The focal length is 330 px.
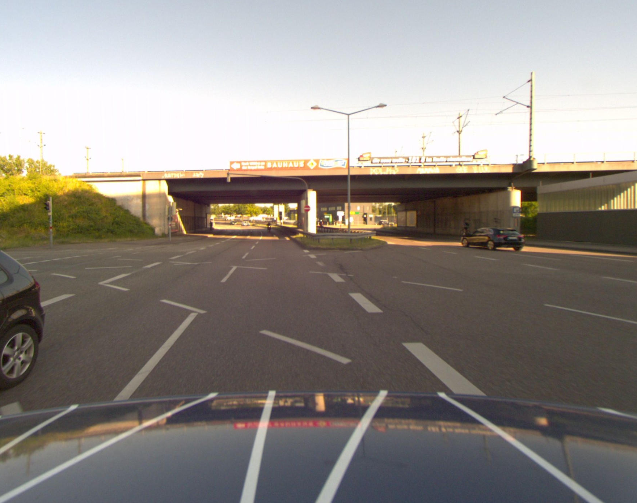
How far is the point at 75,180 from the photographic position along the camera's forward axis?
3143 centimetres

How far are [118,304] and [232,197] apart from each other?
41706 mm

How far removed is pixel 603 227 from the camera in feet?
88.6

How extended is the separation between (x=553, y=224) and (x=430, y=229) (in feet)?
64.2

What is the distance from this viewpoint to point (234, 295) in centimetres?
756

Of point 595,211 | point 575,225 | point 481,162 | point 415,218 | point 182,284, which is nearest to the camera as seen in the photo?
point 182,284

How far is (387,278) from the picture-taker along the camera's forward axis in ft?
34.3

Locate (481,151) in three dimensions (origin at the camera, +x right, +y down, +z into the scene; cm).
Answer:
(1489, -951, 3290)

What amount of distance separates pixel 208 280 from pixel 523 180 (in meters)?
36.0

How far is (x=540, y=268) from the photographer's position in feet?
45.1

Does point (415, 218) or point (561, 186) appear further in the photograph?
point (415, 218)

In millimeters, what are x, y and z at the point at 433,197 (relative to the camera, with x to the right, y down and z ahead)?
(16122, -7958, 50543)

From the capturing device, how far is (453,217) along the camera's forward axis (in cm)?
4446

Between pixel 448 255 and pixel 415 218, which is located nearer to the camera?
pixel 448 255

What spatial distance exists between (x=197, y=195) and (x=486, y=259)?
116 ft

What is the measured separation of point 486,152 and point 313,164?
16227mm

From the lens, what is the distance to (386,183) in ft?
116

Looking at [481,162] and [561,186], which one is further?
[481,162]

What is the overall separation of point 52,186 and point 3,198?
430 cm

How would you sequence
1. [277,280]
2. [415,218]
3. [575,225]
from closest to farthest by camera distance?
1. [277,280]
2. [575,225]
3. [415,218]

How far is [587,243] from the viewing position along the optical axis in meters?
28.1

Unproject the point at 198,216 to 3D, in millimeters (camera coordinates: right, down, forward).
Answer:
(-19316, -5541, 49998)

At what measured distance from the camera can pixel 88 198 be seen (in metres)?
29.6
